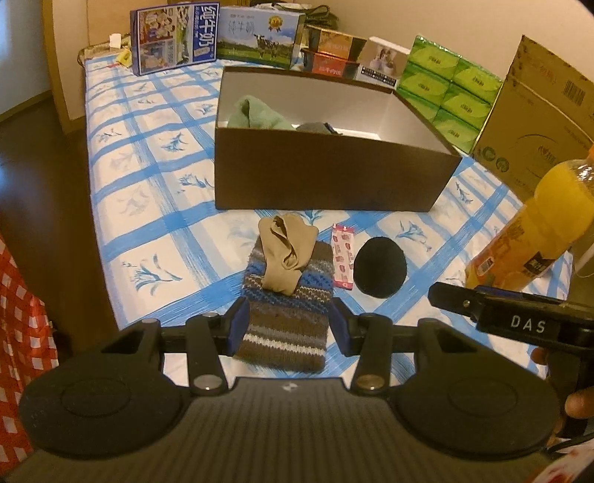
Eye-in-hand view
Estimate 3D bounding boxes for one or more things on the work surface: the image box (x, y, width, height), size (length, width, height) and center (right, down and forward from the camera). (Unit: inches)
striped knitted fabric: [236, 237, 98, 135]; [5.4, 3.4, 0.9]; [-0.4, 2.3, 10.7] in

